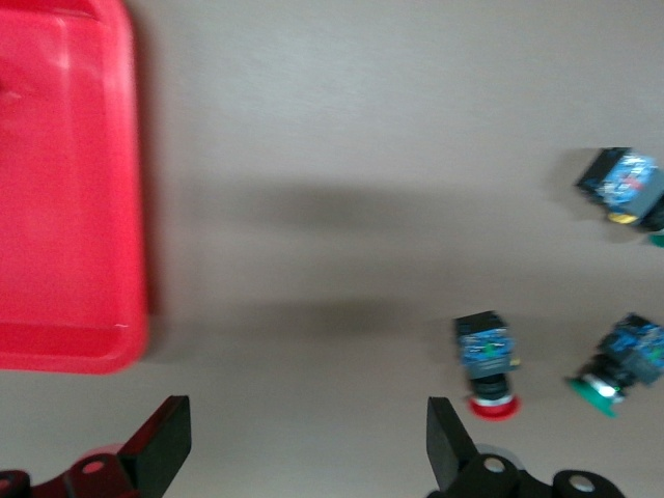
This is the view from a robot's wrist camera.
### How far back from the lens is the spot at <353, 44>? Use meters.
Its depth is about 0.263 m.

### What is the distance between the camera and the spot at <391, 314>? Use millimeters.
The spot at <391, 314> sits about 317 mm away.

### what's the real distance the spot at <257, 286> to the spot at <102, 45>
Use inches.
About 7.5 in.

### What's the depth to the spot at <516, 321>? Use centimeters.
32.2 cm or so.

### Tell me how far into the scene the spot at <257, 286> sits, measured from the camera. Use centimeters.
30.8 cm.

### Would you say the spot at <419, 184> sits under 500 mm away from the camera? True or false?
true

